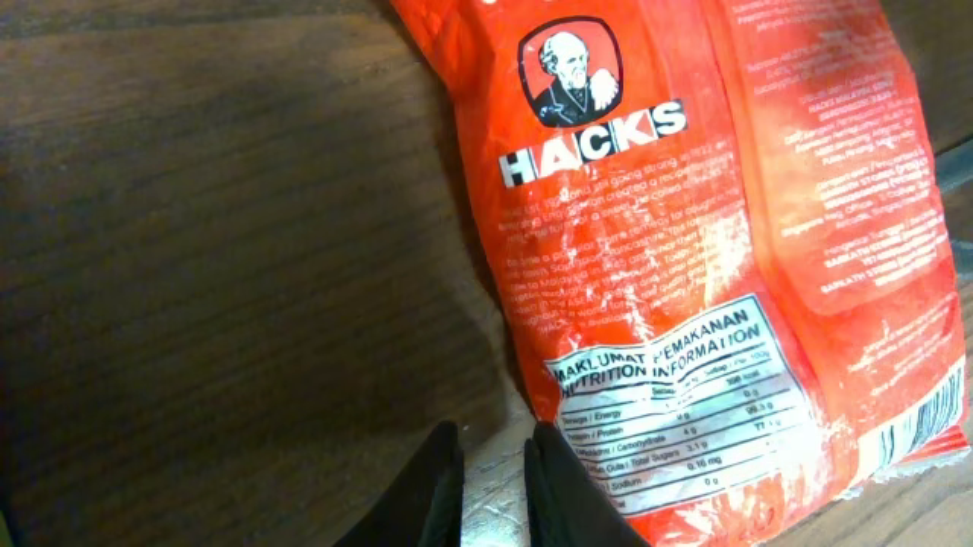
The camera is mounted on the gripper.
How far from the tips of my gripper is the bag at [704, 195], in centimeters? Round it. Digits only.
6
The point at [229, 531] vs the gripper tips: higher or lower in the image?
lower
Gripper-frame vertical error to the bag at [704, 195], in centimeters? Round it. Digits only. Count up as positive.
5
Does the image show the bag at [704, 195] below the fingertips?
no
